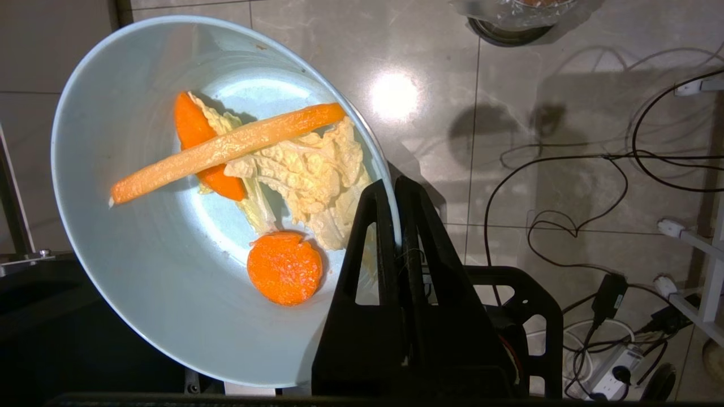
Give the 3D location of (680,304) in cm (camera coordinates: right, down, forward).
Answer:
(78.8, 24.3, 89.3)

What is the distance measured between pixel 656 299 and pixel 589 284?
0.175 m

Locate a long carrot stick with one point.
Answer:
(226,150)

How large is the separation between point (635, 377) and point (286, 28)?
1389 millimetres

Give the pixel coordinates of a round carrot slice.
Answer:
(284, 267)

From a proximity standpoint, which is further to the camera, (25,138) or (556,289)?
(556,289)

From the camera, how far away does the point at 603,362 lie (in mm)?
1047

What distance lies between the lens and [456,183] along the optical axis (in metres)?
1.000

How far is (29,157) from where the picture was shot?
791 millimetres

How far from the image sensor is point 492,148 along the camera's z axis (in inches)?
37.72

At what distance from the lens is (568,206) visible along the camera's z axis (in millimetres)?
957

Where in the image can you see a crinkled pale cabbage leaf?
[309,175]

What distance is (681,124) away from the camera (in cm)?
85.8

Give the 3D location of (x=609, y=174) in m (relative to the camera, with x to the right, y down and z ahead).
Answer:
(0.628, -0.082, 0.918)

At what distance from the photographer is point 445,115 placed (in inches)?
37.85

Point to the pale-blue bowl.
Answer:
[142,293]

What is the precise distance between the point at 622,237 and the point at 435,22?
0.744m

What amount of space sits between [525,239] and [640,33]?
557mm

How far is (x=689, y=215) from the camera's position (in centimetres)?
90.4

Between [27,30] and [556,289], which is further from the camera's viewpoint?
[556,289]
